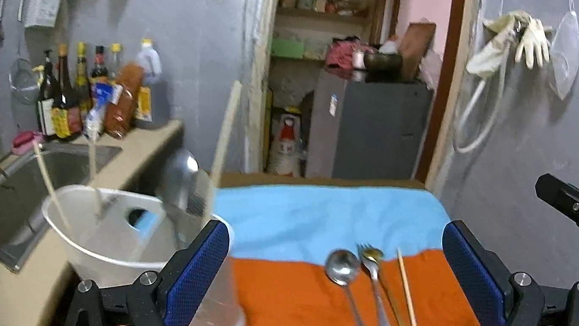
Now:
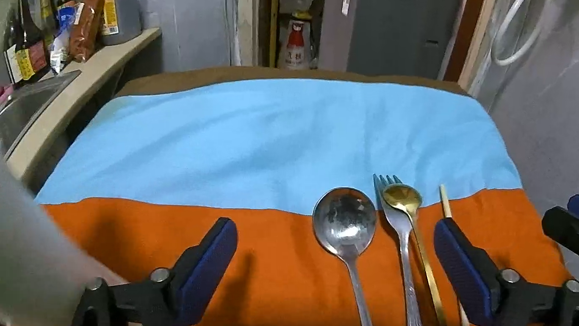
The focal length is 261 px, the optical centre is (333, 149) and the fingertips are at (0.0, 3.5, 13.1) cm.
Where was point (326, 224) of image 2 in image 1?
[332, 268]
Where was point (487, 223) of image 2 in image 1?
[429, 268]
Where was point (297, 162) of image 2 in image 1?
[311, 235]
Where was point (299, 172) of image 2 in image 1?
[312, 240]
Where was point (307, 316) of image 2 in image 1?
[327, 312]
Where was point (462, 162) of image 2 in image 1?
[413, 234]
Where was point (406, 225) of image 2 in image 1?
[376, 269]
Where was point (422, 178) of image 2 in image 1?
[386, 244]
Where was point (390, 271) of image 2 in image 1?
[368, 292]
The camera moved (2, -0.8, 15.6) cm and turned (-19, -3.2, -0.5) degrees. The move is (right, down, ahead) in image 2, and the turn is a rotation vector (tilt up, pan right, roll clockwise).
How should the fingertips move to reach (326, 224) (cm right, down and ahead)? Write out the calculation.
Same point in image 1: (332, 268)
Lens distortion: too large to triangulate
Estimated depth ≈ 16.1 cm
Right of the camera ≈ -0.4 cm
Down from the camera ≈ 4.8 cm
Offset = (right, down, depth) − fingertips = (-0.4, 4.8, 16.1) − (0.0, 3.5, 13.1) = (-0.4, 1.3, 3.0) cm
Between the fingers? no
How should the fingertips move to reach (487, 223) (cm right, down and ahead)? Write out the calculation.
Same point in image 1: (429, 268)
Lens distortion: too large to triangulate
Estimated depth ≈ 18.8 cm
Right of the camera ≈ 13.2 cm
Down from the camera ≈ 6.4 cm
Offset = (right, down, depth) − fingertips = (13.2, 6.4, 18.8) − (0.0, 3.5, 13.1) = (13.2, 2.9, 5.7) cm
Between the fingers? no
